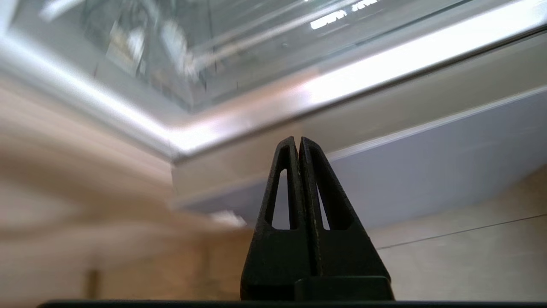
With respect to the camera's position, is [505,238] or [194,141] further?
[505,238]

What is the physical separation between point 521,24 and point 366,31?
15.2 centimetres

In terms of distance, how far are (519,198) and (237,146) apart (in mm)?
988

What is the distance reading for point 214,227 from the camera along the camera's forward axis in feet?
2.967

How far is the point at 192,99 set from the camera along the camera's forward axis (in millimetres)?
320

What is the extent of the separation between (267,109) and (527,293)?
98.6cm

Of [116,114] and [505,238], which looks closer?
[116,114]

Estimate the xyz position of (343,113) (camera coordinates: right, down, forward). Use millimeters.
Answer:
(83, -47, 325)

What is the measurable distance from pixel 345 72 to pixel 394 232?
0.835 meters

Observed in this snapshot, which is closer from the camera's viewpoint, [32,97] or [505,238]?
[32,97]

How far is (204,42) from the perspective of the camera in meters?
0.285

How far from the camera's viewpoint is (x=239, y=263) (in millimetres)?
1093

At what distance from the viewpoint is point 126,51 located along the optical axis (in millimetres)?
251

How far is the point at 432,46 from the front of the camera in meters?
0.285

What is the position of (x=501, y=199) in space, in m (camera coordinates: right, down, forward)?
(0.741, 0.147, 0.881)

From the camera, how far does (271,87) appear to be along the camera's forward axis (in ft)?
1.032

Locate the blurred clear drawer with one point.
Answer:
(239, 46)

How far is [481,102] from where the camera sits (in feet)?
0.926
